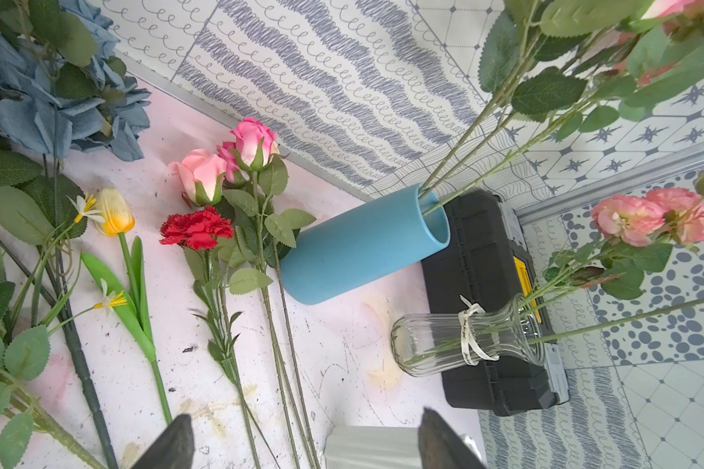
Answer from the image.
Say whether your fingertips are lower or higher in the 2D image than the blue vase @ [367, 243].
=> Lower
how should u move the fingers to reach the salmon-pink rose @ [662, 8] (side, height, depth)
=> Right 29.1 centimeters / up 12.8 centimeters / forward 25.9 centimeters
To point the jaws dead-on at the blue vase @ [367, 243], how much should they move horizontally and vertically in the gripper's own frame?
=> Right 6.8 centimeters / down 7.6 centimeters
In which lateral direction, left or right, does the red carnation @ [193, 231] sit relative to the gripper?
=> Left
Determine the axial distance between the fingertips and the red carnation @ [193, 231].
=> Approx. 23.6 centimeters
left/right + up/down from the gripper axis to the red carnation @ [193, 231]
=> Left 11.1 centimeters / down 4.9 centimeters
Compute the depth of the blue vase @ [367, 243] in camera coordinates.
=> Approx. 36.6 centimeters
